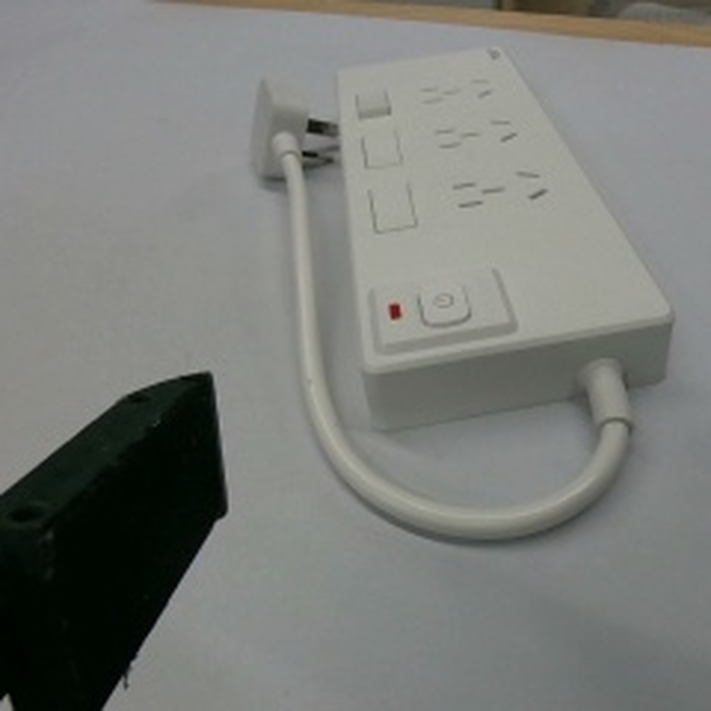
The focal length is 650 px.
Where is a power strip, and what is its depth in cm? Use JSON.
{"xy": [508, 291], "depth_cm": 18.6}
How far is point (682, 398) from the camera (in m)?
0.184
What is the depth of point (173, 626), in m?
0.146
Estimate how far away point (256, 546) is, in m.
0.160
